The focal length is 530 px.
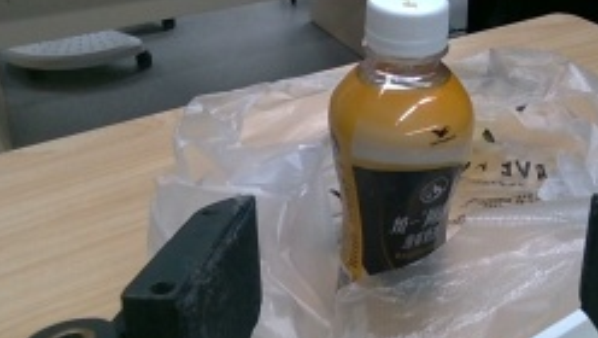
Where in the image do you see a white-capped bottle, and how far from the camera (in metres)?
(401, 141), 0.189 metres

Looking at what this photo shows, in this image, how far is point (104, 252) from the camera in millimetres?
329

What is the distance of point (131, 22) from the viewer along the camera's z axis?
4.506 ft

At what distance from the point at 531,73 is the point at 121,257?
0.906 ft

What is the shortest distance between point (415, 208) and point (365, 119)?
0.045m

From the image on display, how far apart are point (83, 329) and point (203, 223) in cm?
2.7

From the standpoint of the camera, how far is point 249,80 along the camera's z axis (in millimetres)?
1795

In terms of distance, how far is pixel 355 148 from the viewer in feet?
0.653

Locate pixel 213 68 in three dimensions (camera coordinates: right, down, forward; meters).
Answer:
(-0.286, -0.341, 1.876)

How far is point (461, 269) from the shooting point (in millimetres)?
178

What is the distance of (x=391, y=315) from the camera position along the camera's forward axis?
0.569ft

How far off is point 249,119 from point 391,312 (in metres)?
0.166

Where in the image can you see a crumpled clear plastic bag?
(579,165)

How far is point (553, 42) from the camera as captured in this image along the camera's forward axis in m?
0.552

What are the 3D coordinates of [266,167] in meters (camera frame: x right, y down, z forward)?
(-0.016, 0.000, 0.279)

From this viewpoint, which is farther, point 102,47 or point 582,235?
point 102,47

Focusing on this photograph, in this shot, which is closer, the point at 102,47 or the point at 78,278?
the point at 78,278

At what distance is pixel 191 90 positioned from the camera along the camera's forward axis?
5.769ft
